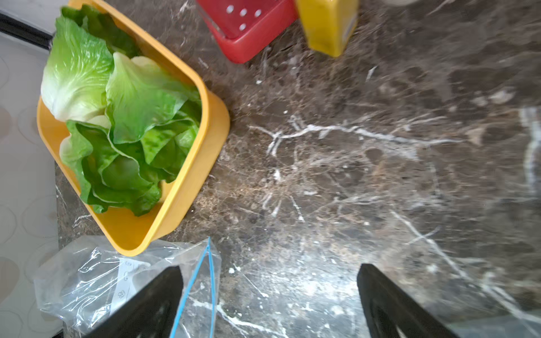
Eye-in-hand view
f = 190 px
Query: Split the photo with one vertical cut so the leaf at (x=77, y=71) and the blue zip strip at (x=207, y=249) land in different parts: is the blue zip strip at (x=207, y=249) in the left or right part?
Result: right
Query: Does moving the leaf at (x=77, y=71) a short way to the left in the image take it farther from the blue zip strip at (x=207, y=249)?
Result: yes
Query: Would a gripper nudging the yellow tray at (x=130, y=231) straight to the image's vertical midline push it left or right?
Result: right
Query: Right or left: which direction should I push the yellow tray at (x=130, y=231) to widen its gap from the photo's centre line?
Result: left
